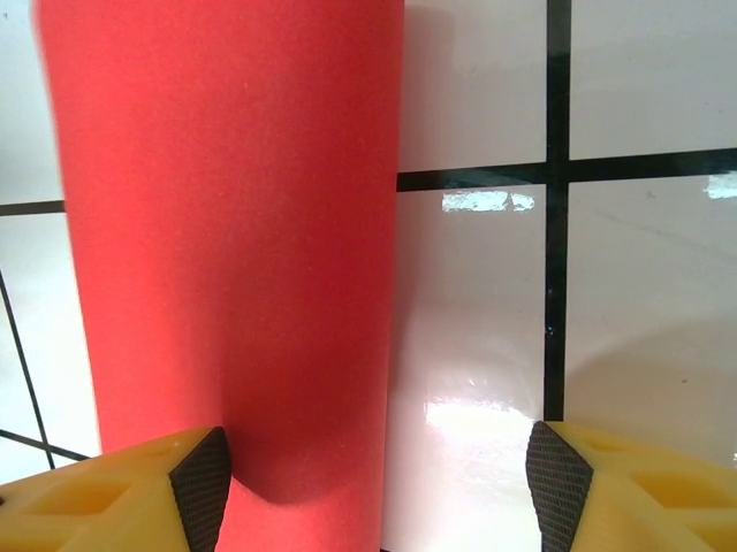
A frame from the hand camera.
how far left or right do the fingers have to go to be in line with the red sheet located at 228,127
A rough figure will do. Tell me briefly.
Probably 1 in left.
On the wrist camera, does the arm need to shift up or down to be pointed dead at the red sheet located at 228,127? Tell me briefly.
Needs to go up.
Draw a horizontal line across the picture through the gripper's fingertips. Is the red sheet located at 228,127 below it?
No.
